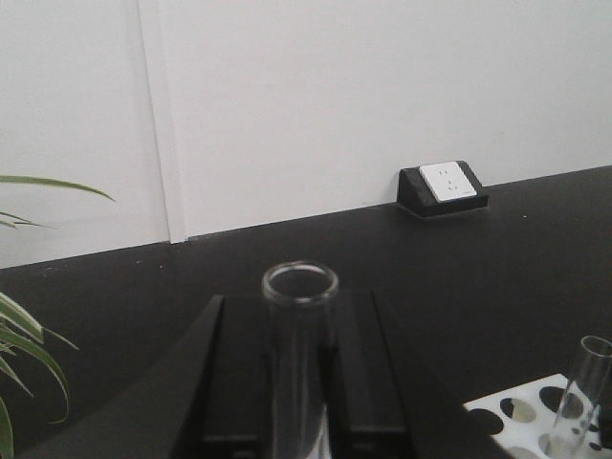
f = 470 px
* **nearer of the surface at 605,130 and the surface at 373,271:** The surface at 373,271
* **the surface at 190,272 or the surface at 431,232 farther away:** The surface at 431,232
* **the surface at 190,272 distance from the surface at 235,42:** 34.9 cm
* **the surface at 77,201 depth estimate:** 70.9 cm
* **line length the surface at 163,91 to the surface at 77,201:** 20.9 cm
